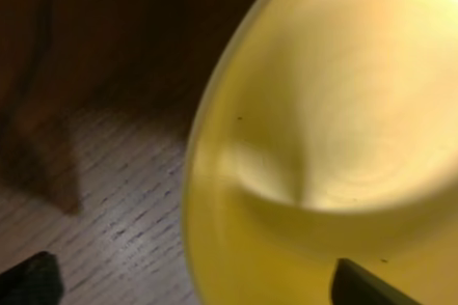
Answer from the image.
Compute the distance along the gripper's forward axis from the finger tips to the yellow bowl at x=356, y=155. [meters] roughly 0.026 meters
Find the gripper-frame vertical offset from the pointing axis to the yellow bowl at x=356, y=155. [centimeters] up by 2.8 centimeters
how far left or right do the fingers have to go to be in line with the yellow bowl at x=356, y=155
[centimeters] right by 5.3 centimeters
